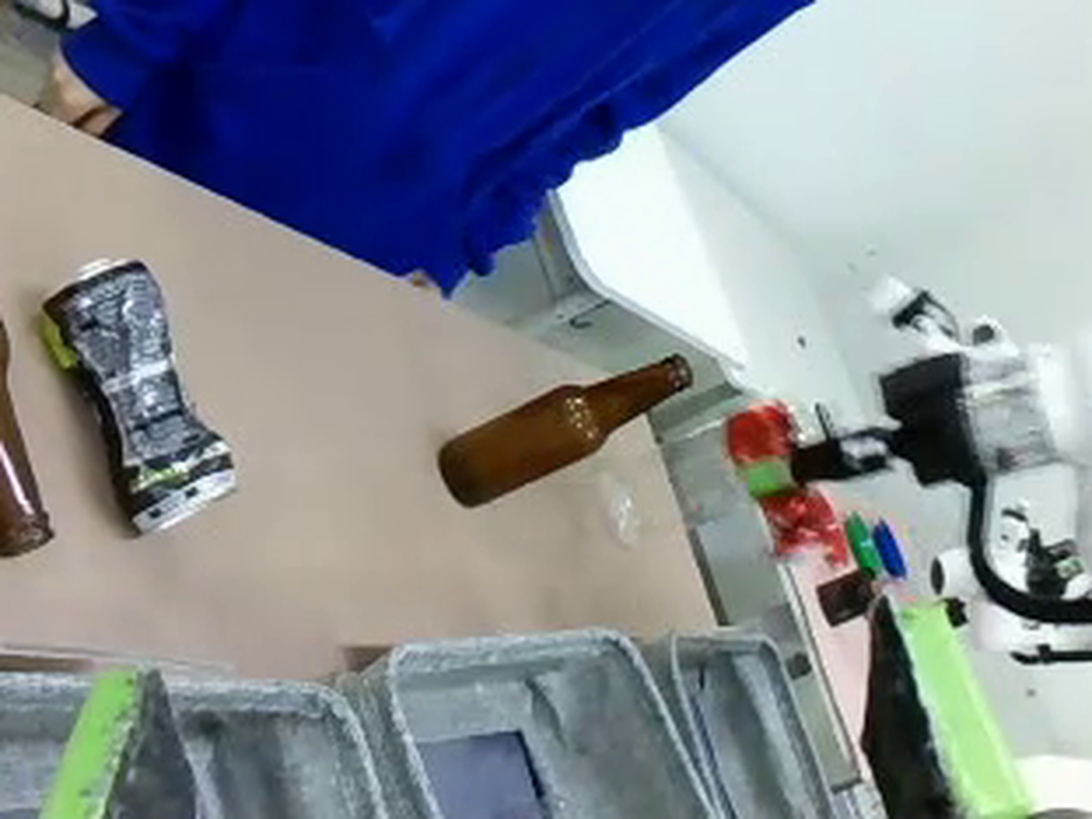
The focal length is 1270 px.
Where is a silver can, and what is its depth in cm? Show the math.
Position in the image: (141, 397)
Edge pixels: (84, 273), (190, 517)
Size in the image = √((190 - 84)² + (517 - 273)²) = 266 px
True size ≈ 12.7 cm
Depth = focal length × true size / size in the image = 1270 × 12.7 / 266 = 60.6 cm
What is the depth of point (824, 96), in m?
2.715
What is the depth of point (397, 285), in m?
0.990
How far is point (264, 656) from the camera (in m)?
0.651
